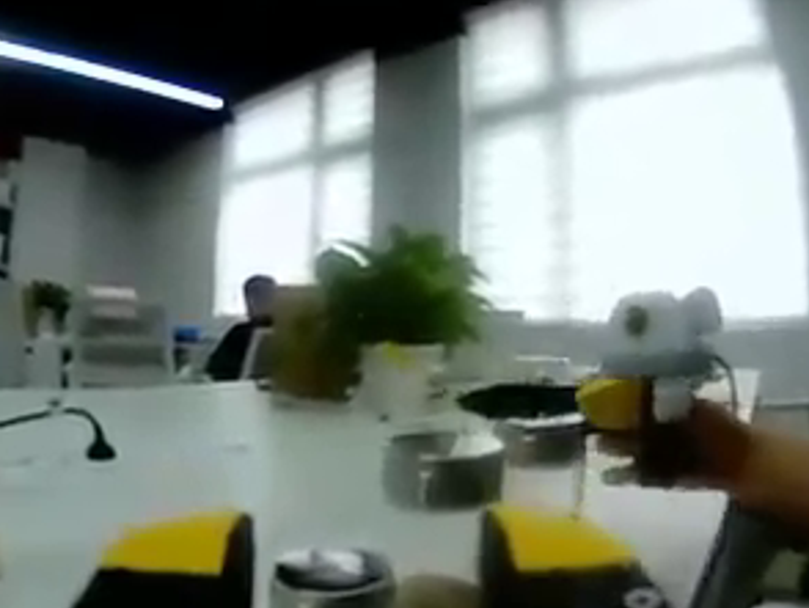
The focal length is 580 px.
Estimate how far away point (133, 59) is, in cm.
407.6
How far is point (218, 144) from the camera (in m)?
4.82
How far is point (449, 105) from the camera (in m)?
3.19
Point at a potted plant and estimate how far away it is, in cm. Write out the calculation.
Position in the image: (400, 298)
Edges: (339, 349), (470, 262)
Apparent size = sqrt((470 - 339)^2 + (349 - 262)^2) = 157 px
Physical size ≈ 32.4 cm
Depth = focal length * physical size / apparent size = 580 * 32.4 / 157 = 119.7 cm
